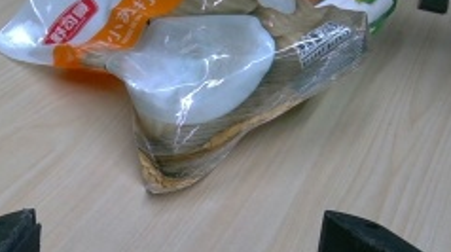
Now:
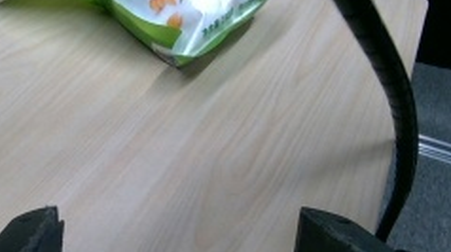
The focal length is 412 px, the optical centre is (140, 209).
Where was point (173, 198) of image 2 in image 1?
out of view
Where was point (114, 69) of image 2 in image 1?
hidden
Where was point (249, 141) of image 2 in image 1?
[368, 193]
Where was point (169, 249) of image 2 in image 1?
out of view
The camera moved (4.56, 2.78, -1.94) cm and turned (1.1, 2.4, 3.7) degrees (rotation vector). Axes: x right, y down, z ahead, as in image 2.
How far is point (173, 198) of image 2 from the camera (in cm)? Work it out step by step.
Same point in image 1: out of view, so can't triangulate
Estimated depth ≈ 20.5 cm
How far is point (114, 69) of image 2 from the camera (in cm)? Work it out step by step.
Same point in image 1: hidden, so can't triangulate
Estimated depth ≈ 28.1 cm
